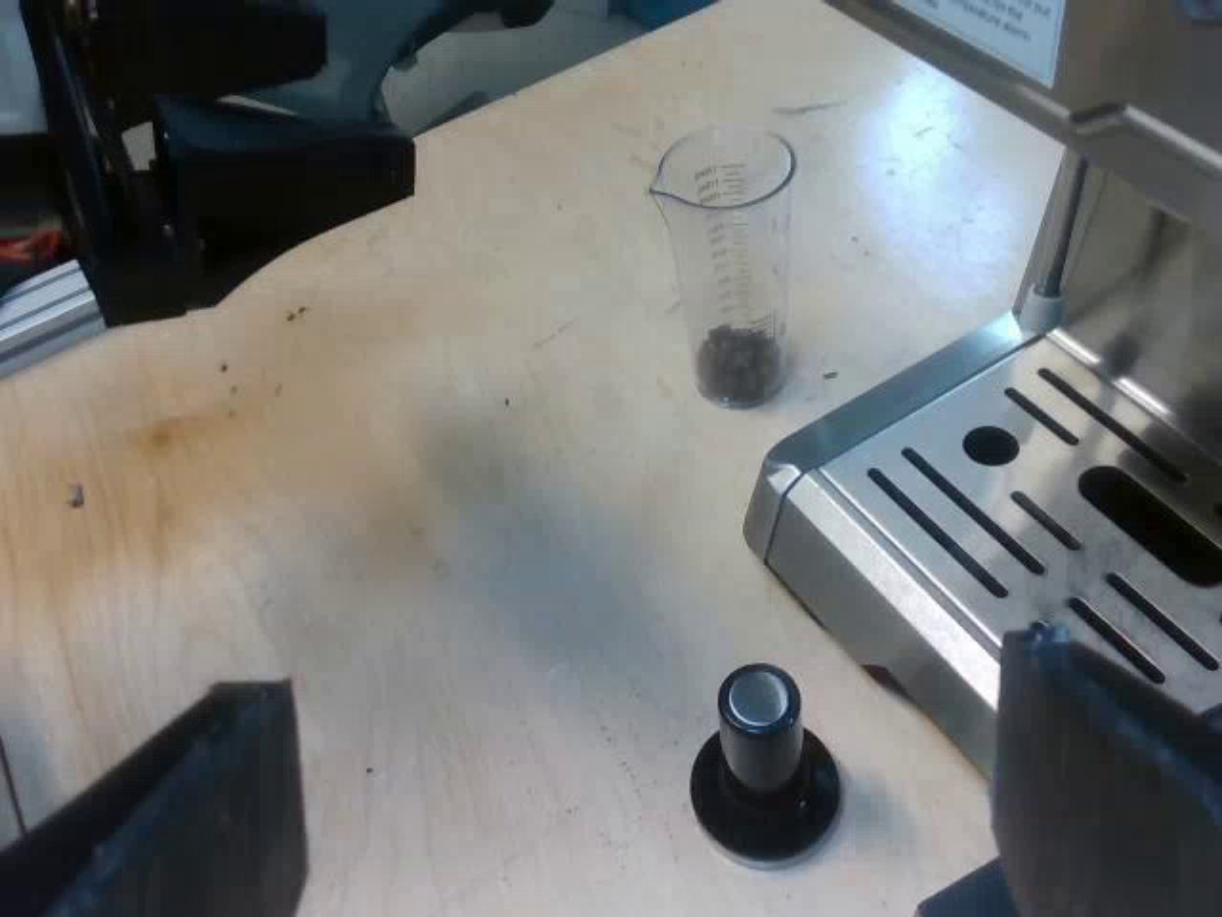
Teleop here, how wide is the black knob at pixel (766, 782) so I can set the jaws?
A. 4 inches B. 7 inches C. 1 inch D. 2 inches
Answer: D
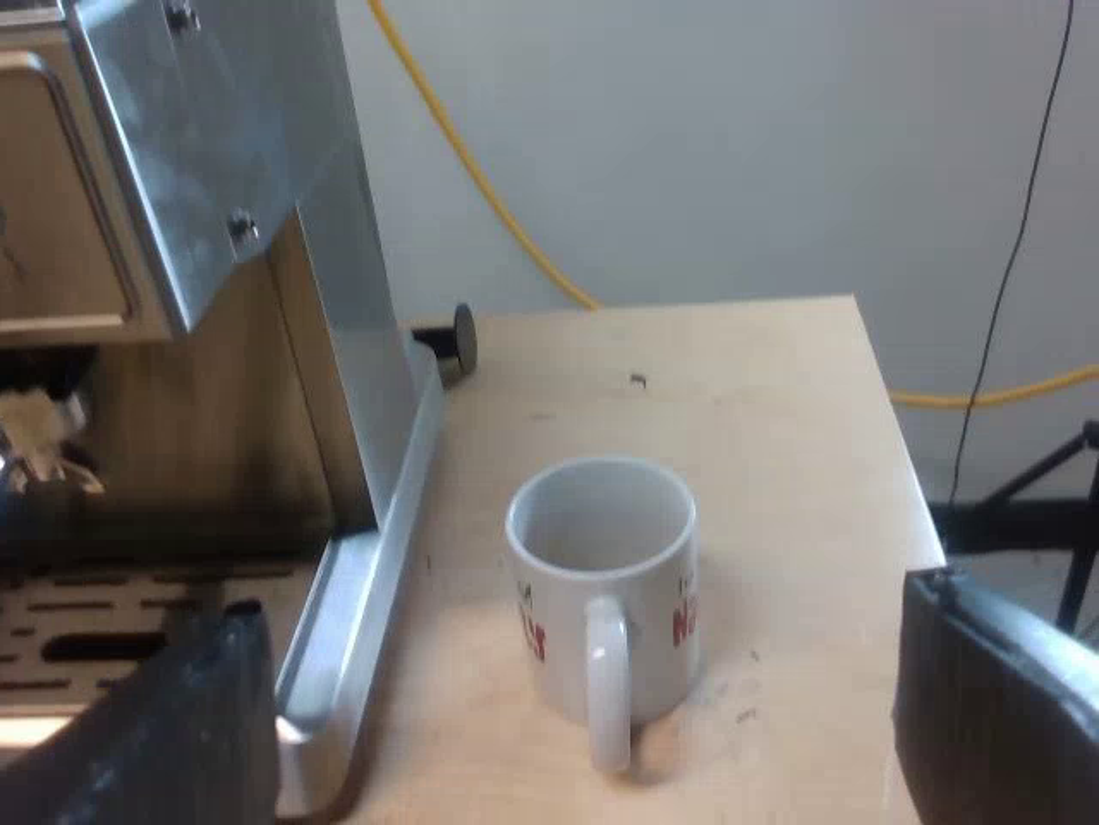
Teleop here, how wide is the white mug so I can set the jaws?
A. 5 inches B. 3 inches
Answer: B
